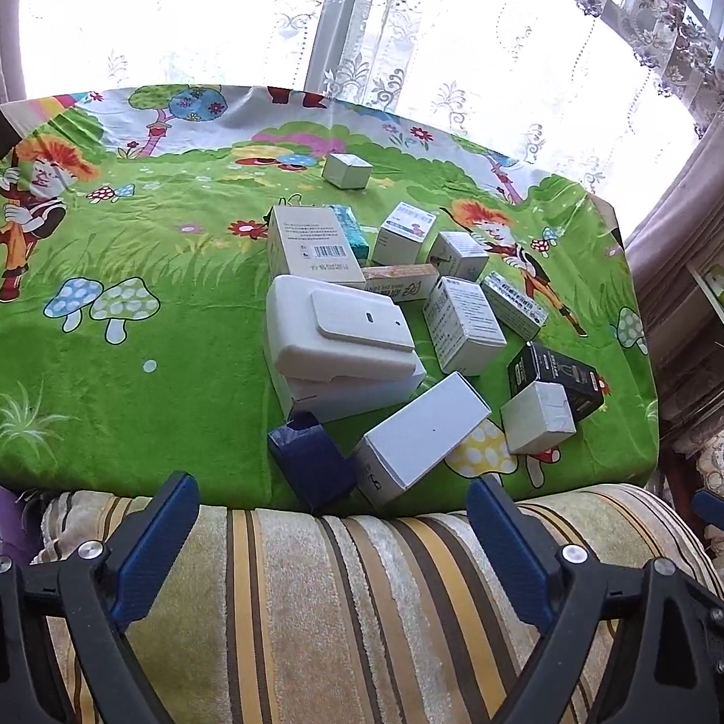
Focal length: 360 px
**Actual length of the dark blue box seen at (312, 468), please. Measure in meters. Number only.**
0.050

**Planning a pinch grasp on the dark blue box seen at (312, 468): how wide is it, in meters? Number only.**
0.032

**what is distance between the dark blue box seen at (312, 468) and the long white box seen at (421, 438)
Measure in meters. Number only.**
0.059

